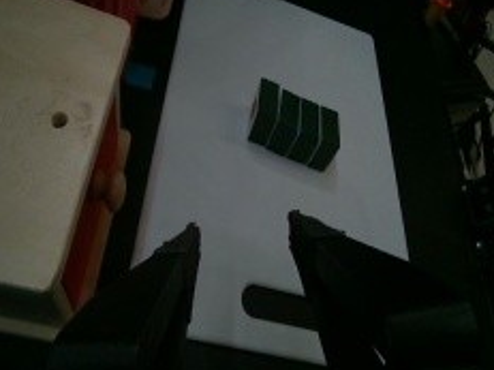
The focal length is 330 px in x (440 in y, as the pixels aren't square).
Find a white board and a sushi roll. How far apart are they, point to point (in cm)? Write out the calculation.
White board: pixel (221, 185), depth ≈ 32.3 cm
Sushi roll: pixel (294, 120), depth ≈ 33.2 cm
Gap in the image plane ≈ 8.6 cm
Depth gap = 33.2 - 32.3 = 0.9 cm
Straight-line distance = √(gap in the image plane² + depth gap²) = √(8.6² + 0.9²) = 8.6 cm
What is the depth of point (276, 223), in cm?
32.4
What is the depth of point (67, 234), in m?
0.164
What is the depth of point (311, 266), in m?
0.122
